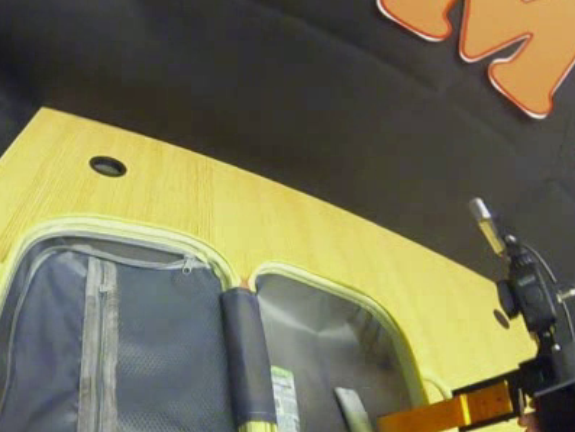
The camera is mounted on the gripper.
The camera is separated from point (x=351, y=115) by 0.763 m.
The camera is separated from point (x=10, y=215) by 0.482 m.
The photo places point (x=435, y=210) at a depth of 0.915 m.
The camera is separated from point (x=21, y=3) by 0.557 m.
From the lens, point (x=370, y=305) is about 0.557 m away.
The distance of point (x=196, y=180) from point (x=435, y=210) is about 0.482 m.
